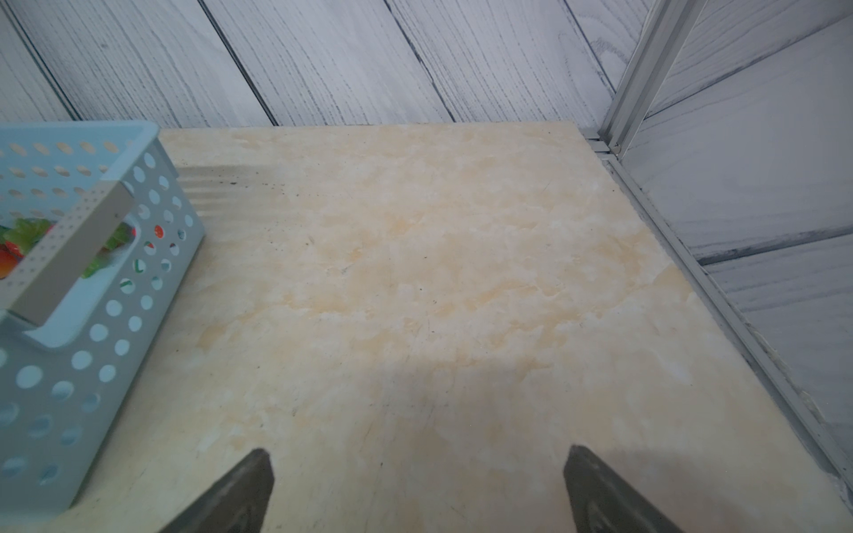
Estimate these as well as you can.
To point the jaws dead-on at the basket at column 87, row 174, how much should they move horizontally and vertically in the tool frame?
22.2 cm left, 5.6 cm up
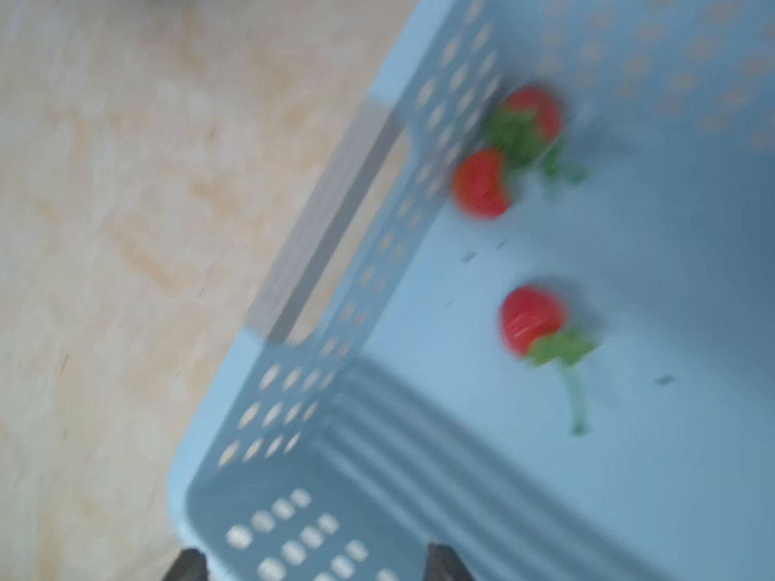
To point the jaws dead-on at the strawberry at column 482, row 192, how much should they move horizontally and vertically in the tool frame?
6.5 cm right, 2.3 cm up
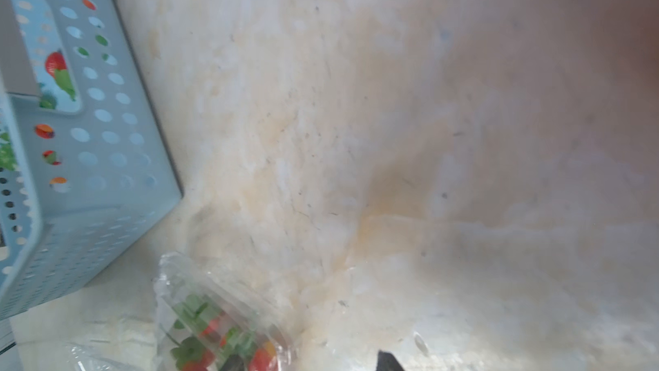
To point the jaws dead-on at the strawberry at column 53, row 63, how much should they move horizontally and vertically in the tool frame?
23.2 cm left, 7.8 cm up
